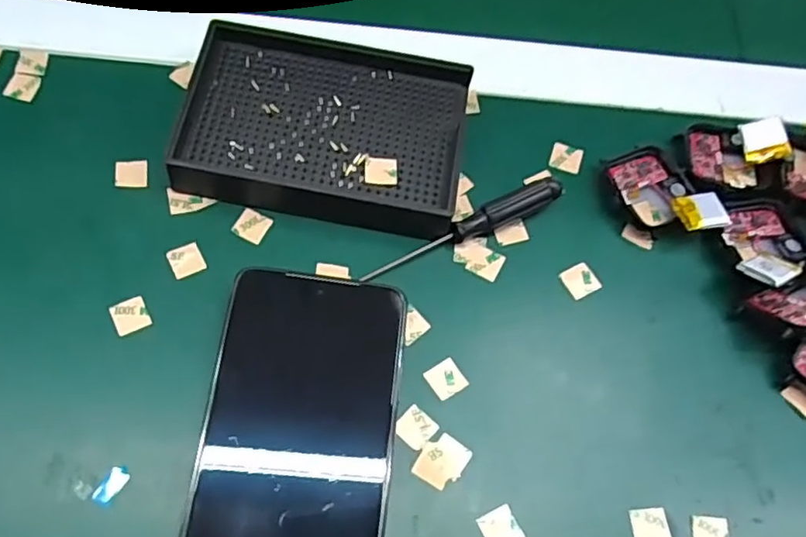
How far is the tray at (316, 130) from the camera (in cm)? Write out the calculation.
Opposite edges: (183, 105), (461, 157)
True span across the line of sight: about 14.3 cm
Span in the image = sqrt((461 - 183)^2 + (157 - 105)^2) = 283 px
Focal length: about 620 px
Depth = focal length * true span / span in the image = 620 * 14.3 / 283 = 31.3 cm
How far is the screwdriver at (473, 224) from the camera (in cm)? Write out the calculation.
Opposite edges: (359, 278), (562, 185)
True span across the line of sight: about 10.7 cm
Span in the image = sqrt((562 - 359)^2 + (278 - 185)^2) = 223 px
Depth = focal length * true span / span in the image = 620 * 10.7 / 223 = 29.7 cm
